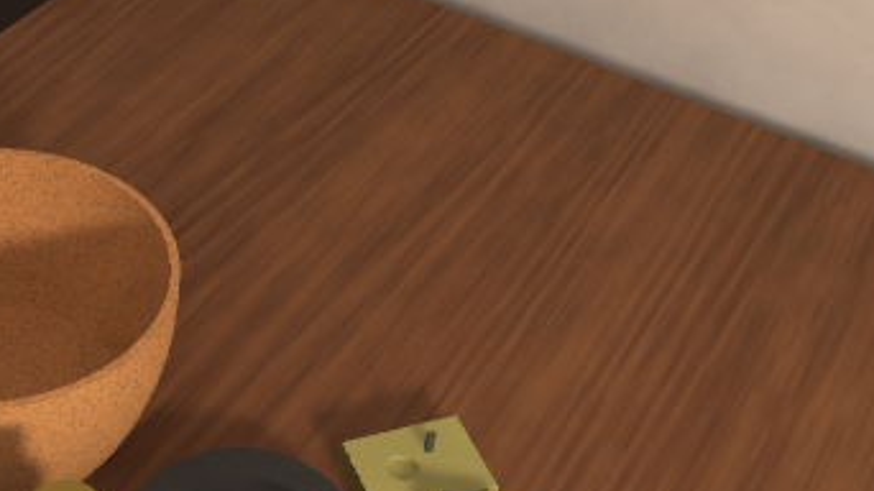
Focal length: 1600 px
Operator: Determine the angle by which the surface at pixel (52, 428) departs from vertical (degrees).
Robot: 5
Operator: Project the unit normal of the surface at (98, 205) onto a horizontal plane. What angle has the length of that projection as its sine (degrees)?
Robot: 86
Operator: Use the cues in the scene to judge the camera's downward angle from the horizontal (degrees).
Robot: 40
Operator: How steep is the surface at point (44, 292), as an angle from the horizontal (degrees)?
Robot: 65
